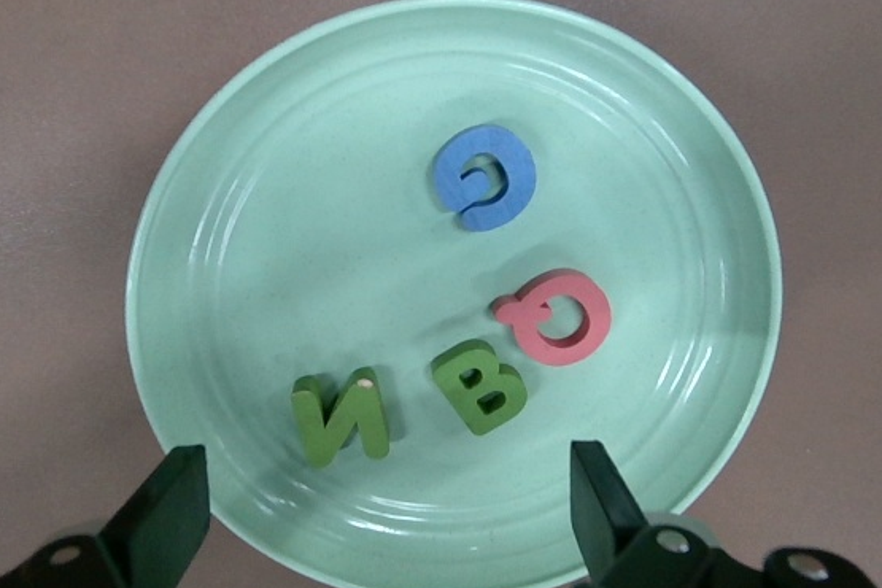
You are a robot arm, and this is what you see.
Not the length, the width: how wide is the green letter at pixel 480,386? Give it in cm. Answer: It measures about 2.2 centimetres.
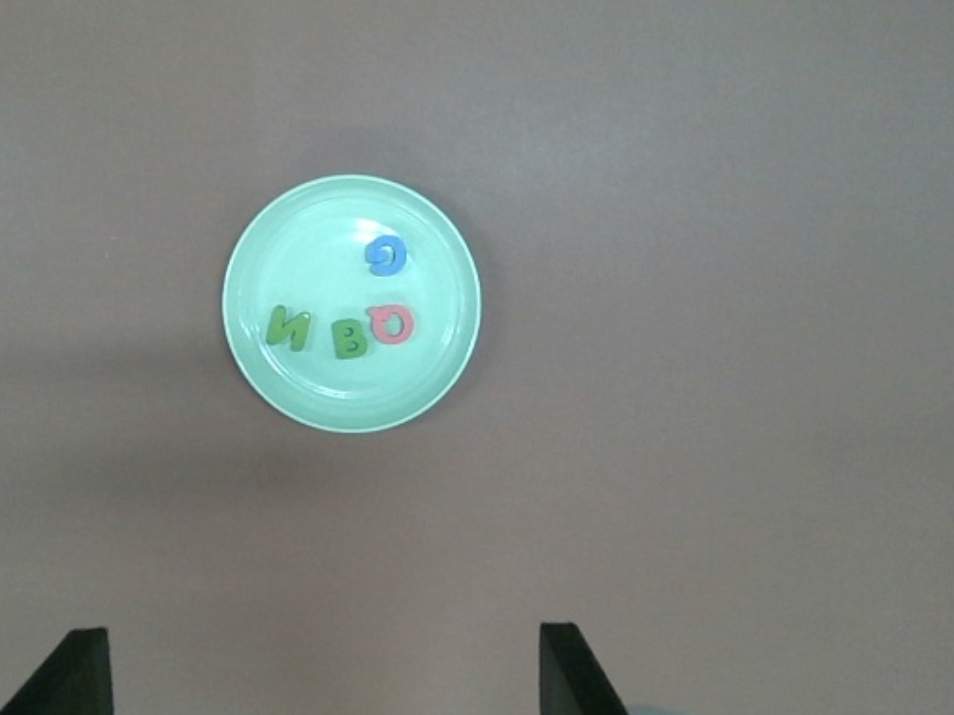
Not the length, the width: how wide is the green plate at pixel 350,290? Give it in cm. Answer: It measures about 19.6 centimetres.
